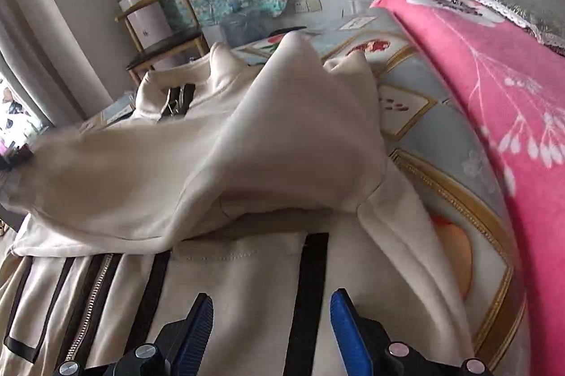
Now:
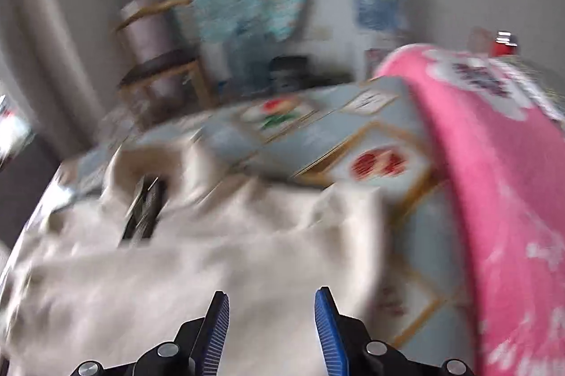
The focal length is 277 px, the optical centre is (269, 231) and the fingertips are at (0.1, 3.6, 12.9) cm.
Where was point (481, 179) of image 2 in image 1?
[456, 49]
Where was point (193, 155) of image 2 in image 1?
[216, 57]
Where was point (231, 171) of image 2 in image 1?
[249, 66]
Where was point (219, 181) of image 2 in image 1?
[241, 71]
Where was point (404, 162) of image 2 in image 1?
[387, 44]
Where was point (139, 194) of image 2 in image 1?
[169, 98]
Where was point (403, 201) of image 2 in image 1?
[388, 60]
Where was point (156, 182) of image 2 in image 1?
[185, 86]
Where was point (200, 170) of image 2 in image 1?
[223, 66]
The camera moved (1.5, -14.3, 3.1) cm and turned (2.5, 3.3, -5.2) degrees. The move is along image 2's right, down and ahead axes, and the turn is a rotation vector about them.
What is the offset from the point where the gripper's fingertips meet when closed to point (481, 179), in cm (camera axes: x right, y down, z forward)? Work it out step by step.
Same point in image 1: (456, 49)
Lens distortion: too large to triangulate
Depth by eye ≈ 22.7 cm
Right of the camera ≈ 22.6 cm
Down from the camera ≈ -5.6 cm
Offset = (right, down, depth) - fingertips = (22.6, -5.6, 22.7) - (0.1, 3.6, 12.9) = (22.5, -9.2, 9.8) cm
Is that point where the fingertips would close? no
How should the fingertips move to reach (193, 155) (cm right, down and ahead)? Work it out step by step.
Same point in image 1: (216, 57)
Lens distortion: too large to triangulate
Depth by eye ≈ 30.2 cm
Right of the camera ≈ -8.7 cm
Down from the camera ≈ -8.7 cm
Offset = (right, down, depth) - fingertips = (-8.7, -8.7, 30.2) - (0.1, 3.6, 12.9) = (-8.8, -12.3, 17.3) cm
Is that point where the fingertips would close? no
